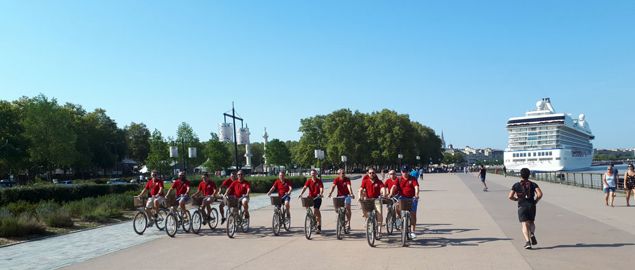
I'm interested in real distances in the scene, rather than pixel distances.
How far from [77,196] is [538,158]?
76266 mm

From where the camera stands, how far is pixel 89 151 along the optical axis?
69.8 meters

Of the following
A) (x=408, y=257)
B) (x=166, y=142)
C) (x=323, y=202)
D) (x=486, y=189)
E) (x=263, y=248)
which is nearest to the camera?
(x=408, y=257)

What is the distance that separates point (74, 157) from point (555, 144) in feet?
245

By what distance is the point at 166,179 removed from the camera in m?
57.2

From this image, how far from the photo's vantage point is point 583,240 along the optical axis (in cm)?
879

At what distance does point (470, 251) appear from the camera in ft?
26.5

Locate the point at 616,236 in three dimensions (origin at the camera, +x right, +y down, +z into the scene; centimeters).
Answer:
(592, 201, 913)

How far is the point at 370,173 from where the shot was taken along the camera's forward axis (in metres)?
10.2

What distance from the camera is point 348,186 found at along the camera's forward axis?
35.6 ft

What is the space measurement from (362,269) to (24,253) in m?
7.05

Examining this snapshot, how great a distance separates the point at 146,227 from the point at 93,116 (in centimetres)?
7331

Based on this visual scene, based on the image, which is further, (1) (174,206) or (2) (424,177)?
(2) (424,177)

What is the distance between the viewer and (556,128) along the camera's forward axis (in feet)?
261

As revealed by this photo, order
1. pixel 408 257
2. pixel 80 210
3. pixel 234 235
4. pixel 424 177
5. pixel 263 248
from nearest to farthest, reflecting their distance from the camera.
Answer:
pixel 408 257 → pixel 263 248 → pixel 234 235 → pixel 80 210 → pixel 424 177

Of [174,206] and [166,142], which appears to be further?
[166,142]

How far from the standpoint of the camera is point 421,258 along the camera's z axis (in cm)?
764

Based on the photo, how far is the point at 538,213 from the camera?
13.8 m

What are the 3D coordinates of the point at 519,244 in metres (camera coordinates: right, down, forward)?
(3.75, 2.04, 8.60)

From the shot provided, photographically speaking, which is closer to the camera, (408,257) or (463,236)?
(408,257)

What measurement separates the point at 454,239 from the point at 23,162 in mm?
62075

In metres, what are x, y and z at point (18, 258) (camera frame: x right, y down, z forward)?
(-5.68, 2.34, 8.77)

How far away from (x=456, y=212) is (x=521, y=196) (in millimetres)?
6978
